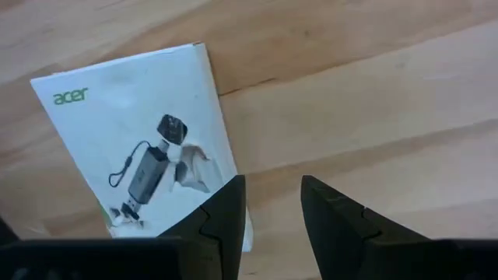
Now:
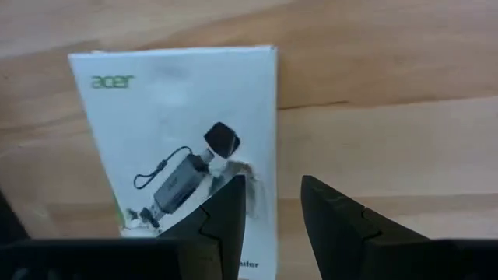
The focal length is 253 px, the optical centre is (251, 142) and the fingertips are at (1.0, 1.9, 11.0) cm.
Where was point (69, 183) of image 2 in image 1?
[57, 196]
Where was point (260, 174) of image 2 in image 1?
[210, 153]
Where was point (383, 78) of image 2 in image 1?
[298, 52]
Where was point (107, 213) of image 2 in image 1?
[94, 217]
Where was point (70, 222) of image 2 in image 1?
[65, 232]
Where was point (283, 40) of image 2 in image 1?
[206, 36]
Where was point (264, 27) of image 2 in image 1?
[189, 27]
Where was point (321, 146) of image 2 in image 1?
[263, 120]
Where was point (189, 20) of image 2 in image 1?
[128, 32]
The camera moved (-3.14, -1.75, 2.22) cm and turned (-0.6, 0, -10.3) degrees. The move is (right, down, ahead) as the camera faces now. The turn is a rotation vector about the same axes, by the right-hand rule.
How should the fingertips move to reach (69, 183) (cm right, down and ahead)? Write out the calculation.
Match in image 1: (57, 196)
Lens distortion: small
Without the rotation = (57, 196) rotated by (0.6, 0, 10.3) degrees = (51, 158)
Shift in y = 158 - 183 = -25 px
Pixels from centre = 158 - 142 = 16 px
Depth = (focal length * move down - pixels from centre * move ahead) / shift = (253 * (-1.75) - 16 * 2.22) / (-25) = (-442.75 - 35.52) / (-25) = -478.27 / (-25) = 19.1 cm
Right of the camera ~ -13.9 cm
Down from the camera ~ 3.1 cm
From the fingertips = (right, down, depth) - fingertips = (-13.9, 3.1, 19.1) - (1.0, 1.9, 11.0) = (-14.9, 1.2, 8.1) cm
If I closed now, would that point be between the fingertips? no
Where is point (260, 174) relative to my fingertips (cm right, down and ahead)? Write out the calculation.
Match in image 1: (210, 153)
Lens distortion: small
Without the rotation = (210, 153) rotated by (0.6, 0, 10.3) degrees = (209, 143)
Shift in x = 209 - 260 = -51 px
Pixels from centre = 209 - 251 = -42 px
Depth = (focal length * move right - pixels from centre * move ahead) / shift = (253 * (-3.14) - (-42) * 2.22) / (-51) = (-794.42 - (-93.24)) / (-51) = -701.18 / (-51) = 13.7 cm
Right of the camera = (x - centre x) * depth / focal length = (260 - 251) * 13.7 / 253 = 0.5 cm
Down from the camera = (y - centre y) * depth / focal length = (174 - 142) * 13.7 / 253 = 1.7 cm
From the fingertips = (right, down, depth) - fingertips = (0.5, 1.7, 13.7) - (1.0, 1.9, 11.0) = (-0.5, -0.2, 2.7) cm
If I closed now, would that point be between the fingertips? no
